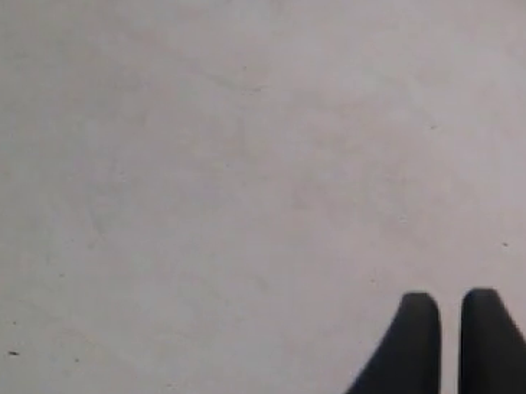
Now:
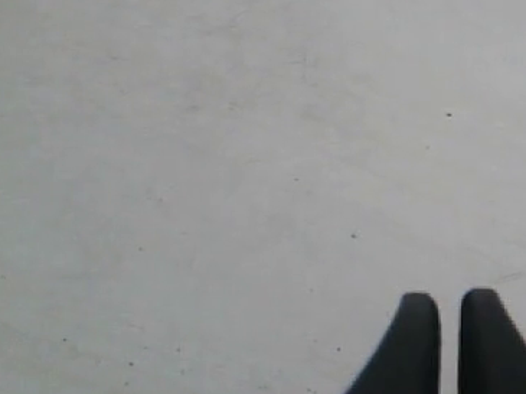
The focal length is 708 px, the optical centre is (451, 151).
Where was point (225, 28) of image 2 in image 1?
[335, 141]
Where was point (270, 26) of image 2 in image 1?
[370, 145]
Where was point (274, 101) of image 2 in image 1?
[365, 210]
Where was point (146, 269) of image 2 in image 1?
[242, 336]
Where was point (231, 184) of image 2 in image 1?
[320, 275]
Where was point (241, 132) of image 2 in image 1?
[334, 231]
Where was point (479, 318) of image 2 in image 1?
on the gripper
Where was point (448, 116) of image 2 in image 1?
[506, 246]
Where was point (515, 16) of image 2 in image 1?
out of view
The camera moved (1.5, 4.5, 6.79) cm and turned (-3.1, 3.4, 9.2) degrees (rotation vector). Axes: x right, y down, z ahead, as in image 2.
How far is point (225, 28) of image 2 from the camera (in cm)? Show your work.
In image 1: (335, 141)
Lens distortion: small
Without the rotation = (335, 141) rotated by (3.1, -3.4, -9.2) degrees = (288, 125)
Parallax in y = 125 − 28 = 97 px
Pixels from centre = 125 − 151 = -26 px
Depth = (focal length × move down − pixels from centre × move ahead) / parallax = (708 × 4.5 − (-26) × 6.79) / 97 = (3186 − (-176.54)) / 97 = 3362.54 / 97 = 34.7 cm
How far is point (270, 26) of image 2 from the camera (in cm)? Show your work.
In image 1: (370, 145)
Lens distortion: small
Without the rotation = (370, 145) rotated by (3.1, -3.4, -9.2) degrees = (324, 123)
Parallax in y = 123 − 26 = 97 px
Pixels from centre = 123 − 151 = -28 px
Depth = (focal length × move down − pixels from centre × move ahead) / parallax = (708 × 4.5 − (-28) × 6.79) / 97 = (3186 − (-190.12)) / 97 = 3376.12 / 97 = 34.8 cm
